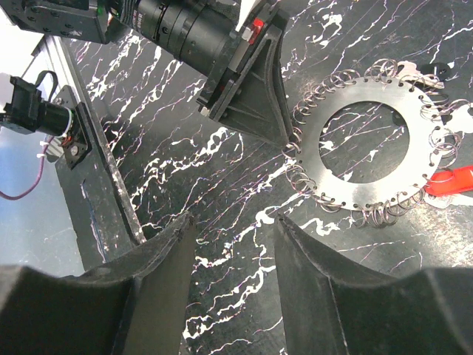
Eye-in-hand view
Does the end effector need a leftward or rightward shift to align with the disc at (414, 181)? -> Right.
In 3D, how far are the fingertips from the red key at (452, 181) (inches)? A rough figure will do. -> 9 in.
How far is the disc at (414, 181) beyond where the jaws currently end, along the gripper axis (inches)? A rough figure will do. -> 4 in.
